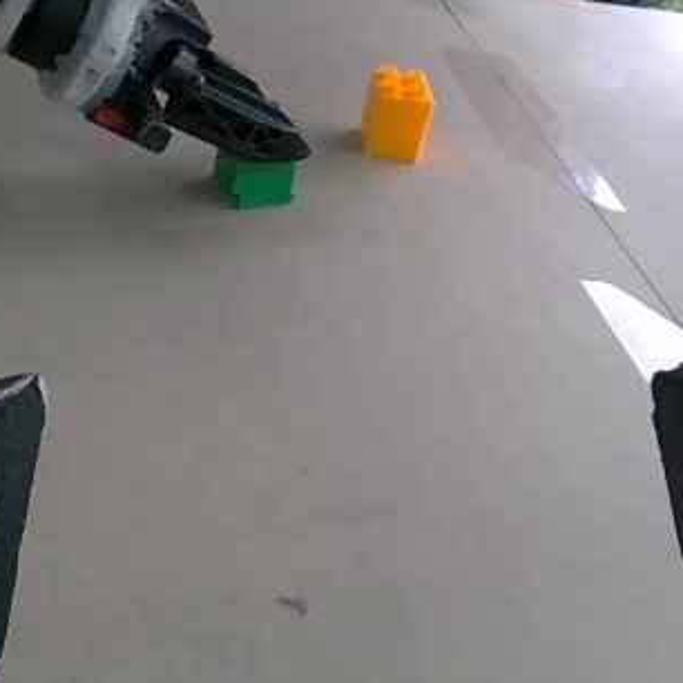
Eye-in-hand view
Prompt: Compute the depth of the small yellow studded plastic block at <402, 99> in camera coordinates.
Response: About 0.462 m

Prompt: How much jaw opening does the small yellow studded plastic block at <402, 99> require?
Response: About 0.037 m

Prompt: Compute the depth of the green cube at <253, 184> in camera coordinates.
Response: About 0.410 m

